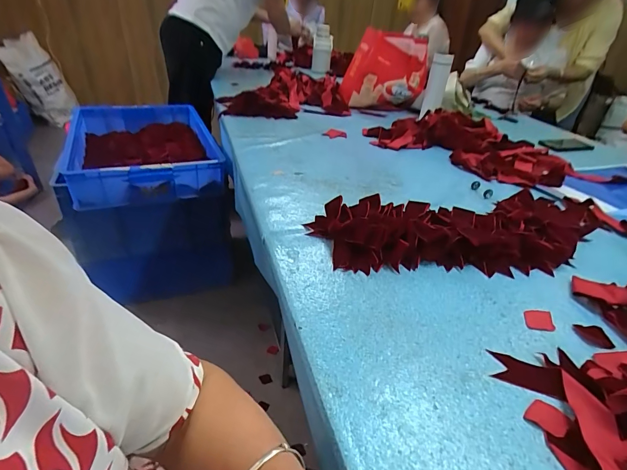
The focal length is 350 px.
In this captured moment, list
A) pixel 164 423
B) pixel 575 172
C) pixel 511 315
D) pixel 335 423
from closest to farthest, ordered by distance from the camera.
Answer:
pixel 164 423 < pixel 335 423 < pixel 511 315 < pixel 575 172

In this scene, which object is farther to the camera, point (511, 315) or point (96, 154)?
point (96, 154)

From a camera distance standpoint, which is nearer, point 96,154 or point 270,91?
point 96,154

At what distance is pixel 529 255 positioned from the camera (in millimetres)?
560

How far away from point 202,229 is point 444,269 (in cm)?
78.0

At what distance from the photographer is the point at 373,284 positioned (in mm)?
504

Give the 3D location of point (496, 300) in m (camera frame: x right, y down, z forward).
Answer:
(0.256, 0.091, 0.496)

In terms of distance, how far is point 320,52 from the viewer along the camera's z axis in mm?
2020

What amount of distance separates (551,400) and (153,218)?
1.046m

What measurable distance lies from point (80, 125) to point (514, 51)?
1.937 meters

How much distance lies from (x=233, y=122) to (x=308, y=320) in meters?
0.850

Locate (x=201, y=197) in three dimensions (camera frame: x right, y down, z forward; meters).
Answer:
(-0.329, -0.109, 1.038)

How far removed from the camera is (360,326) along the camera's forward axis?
0.438 metres

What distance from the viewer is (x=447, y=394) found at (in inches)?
14.44

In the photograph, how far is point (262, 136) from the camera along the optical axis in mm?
1006

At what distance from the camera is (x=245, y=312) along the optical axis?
142.5cm

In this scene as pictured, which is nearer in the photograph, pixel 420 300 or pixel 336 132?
pixel 420 300

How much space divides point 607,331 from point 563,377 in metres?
0.131

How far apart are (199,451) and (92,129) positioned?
1430mm

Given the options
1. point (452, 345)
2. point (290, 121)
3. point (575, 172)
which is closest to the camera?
point (452, 345)

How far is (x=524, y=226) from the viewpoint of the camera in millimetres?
616

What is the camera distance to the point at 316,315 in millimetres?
447

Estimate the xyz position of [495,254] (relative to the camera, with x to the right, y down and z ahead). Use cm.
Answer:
(29.0, 3.1, 56.3)
